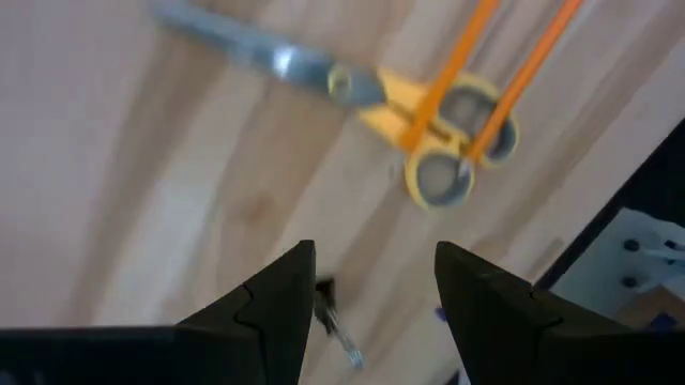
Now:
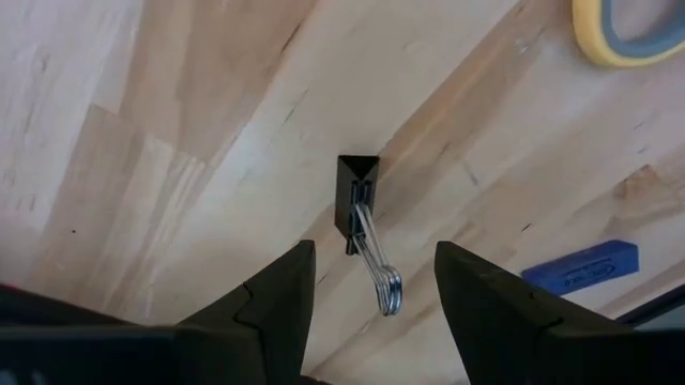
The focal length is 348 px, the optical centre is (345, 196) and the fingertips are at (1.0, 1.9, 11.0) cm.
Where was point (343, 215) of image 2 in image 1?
[319, 310]
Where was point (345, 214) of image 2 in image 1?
[320, 310]
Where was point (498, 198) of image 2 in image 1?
[403, 280]
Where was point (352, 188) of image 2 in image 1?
[322, 299]
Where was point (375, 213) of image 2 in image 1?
[338, 311]
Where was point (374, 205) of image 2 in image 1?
[336, 308]
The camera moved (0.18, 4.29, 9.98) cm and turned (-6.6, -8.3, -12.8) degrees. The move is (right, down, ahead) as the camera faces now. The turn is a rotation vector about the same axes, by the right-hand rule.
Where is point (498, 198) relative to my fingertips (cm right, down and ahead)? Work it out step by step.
Match in image 1: (403, 280)
Lens distortion: small
With the camera's turn undone = (403, 280) rotated by (6.6, 8.3, 12.8) degrees = (438, 257)
Disparity in x = 438 - 498 = -60 px
Pixels from centre = 438 - 345 = 93 px
Depth = (focal length · move right - pixels from centre · move ahead) / disparity = (348 · 0.18 - 93 · 9.98) / (-60) = (62.64 - 928.14) / (-60) = -865.5 / (-60) = 14.4 cm
Right of the camera = (x - centre x) · depth / focal length = (498 - 345) · 14.4 / 348 = 6.3 cm
Down from the camera = (y - centre y) · depth / focal length = (198 - 196) · 14.4 / 348 = 0.1 cm
Offset = (right, down, depth) - fingertips = (6.3, 0.1, 14.4) - (1.0, 1.9, 11.0) = (5.3, -1.8, 3.4) cm
Would closing now pinch that exact spot? no
